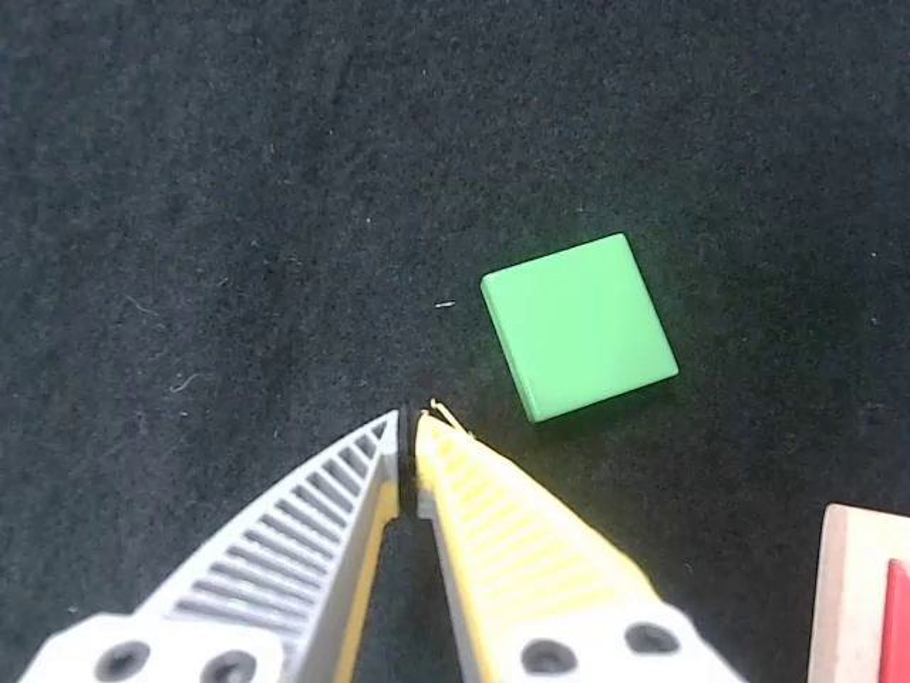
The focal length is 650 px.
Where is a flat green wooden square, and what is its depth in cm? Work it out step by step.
Position in the image: (579, 326)
Endpoints: (503, 352), (651, 300)
Size in the image = √((651 - 503)² + (352 - 300)²) = 157 px
True size ≈ 3.5 cm
Depth = focal length · true size / size in the image = 650 · 3.5 / 157 = 14.5 cm
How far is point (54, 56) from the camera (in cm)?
15.8
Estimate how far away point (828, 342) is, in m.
0.156
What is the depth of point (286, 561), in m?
0.091
